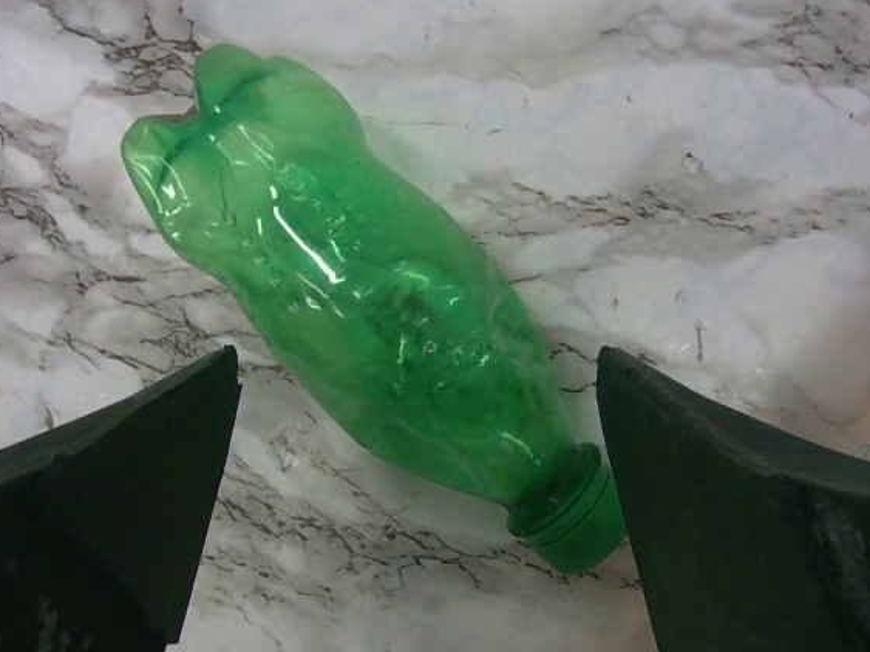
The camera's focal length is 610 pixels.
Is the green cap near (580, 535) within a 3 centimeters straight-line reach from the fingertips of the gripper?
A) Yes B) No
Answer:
B) No
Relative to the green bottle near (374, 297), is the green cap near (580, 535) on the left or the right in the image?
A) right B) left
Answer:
A) right
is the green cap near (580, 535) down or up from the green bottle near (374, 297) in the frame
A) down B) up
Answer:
A) down
